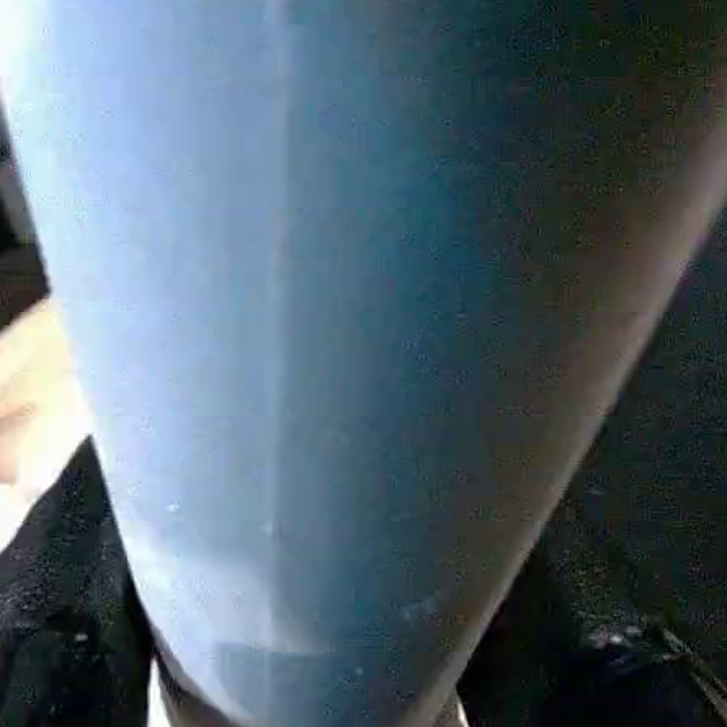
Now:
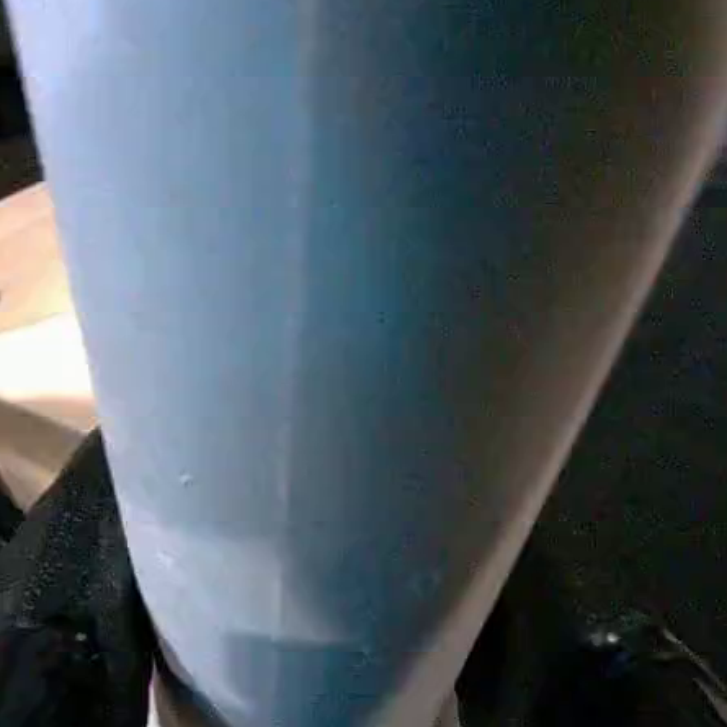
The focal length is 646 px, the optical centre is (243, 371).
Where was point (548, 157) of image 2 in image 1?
on the gripper
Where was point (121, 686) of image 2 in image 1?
on the gripper
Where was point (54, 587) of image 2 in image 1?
on the gripper
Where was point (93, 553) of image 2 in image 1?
on the gripper
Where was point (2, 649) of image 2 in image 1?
on the gripper
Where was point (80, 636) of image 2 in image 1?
on the gripper
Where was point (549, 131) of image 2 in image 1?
on the gripper
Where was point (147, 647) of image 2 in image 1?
on the gripper
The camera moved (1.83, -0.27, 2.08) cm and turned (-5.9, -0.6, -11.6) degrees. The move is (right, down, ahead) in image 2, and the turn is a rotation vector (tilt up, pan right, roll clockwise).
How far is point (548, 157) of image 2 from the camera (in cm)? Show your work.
Match in image 1: it moves with the camera, so can't triangulate
Depth by eye: about 3.7 cm
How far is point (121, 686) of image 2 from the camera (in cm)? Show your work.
Match in image 1: it moves with the camera, so can't triangulate
Depth by eye: about 6.8 cm
